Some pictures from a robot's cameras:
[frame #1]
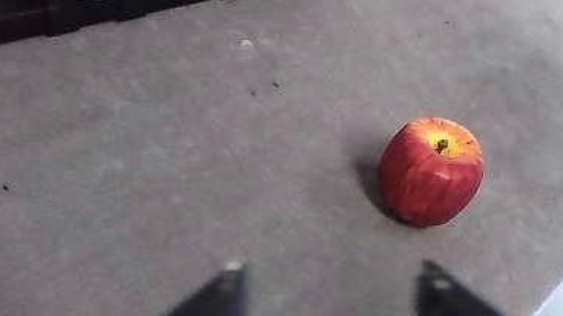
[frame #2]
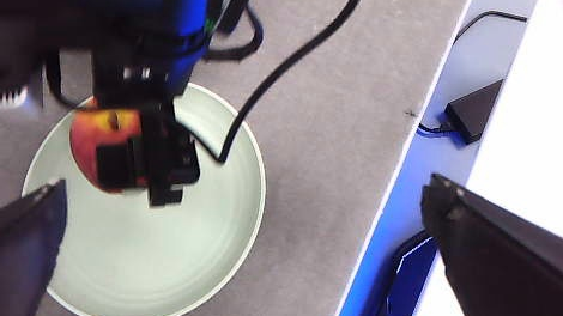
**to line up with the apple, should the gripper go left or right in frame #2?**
left

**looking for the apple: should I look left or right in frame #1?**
right

